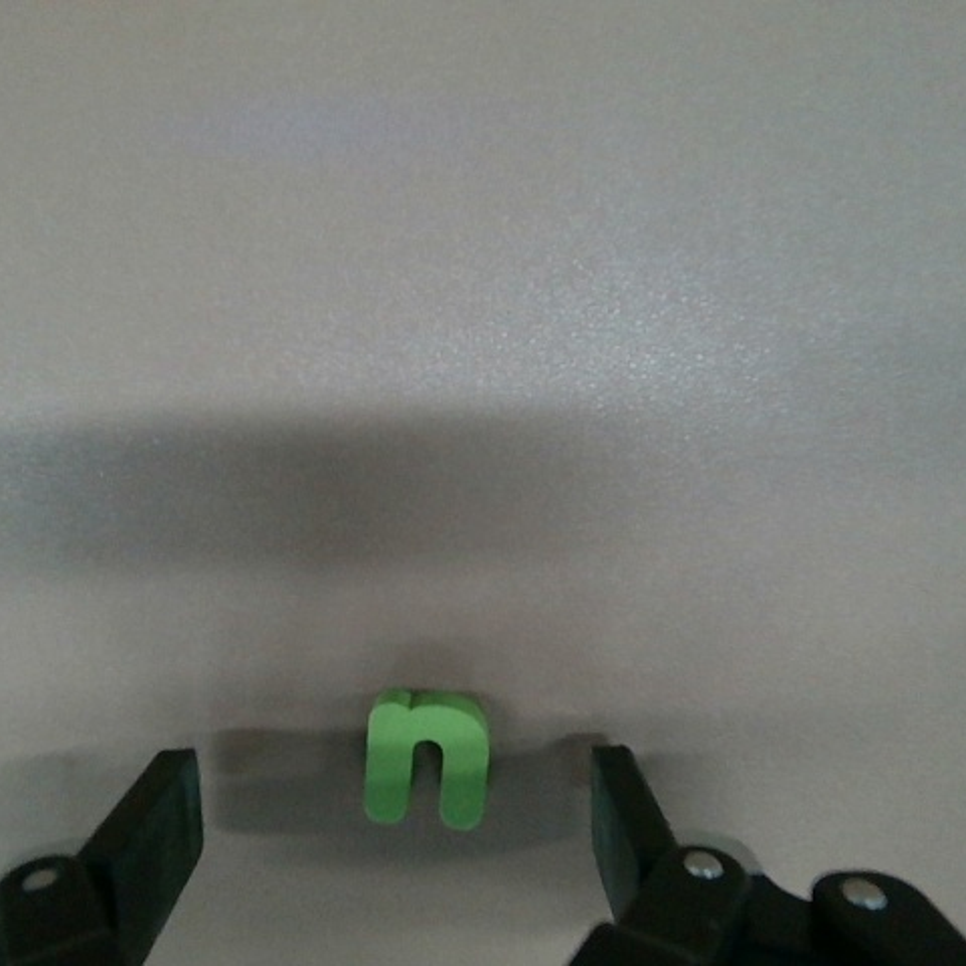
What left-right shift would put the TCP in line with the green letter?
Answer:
right: 0.3 centimeters
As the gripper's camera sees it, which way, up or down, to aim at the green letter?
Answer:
up
